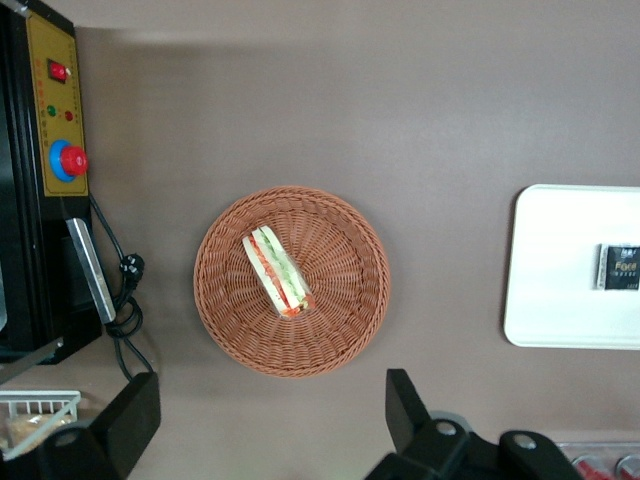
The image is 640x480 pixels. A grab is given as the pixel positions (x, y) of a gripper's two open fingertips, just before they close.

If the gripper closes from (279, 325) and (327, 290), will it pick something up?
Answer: No

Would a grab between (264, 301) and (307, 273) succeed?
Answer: Yes

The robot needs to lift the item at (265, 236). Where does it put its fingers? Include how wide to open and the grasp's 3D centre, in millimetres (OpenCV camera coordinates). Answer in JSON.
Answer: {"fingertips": [[262, 302], [303, 265]], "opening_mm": 79, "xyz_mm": [-55, 54, 543]}

